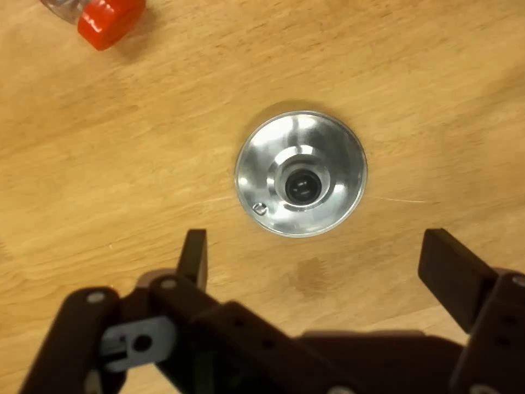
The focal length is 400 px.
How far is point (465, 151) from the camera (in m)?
0.294
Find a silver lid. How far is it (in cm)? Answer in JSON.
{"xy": [301, 173], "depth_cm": 27.2}
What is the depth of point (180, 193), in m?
0.310
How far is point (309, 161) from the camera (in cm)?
27.9
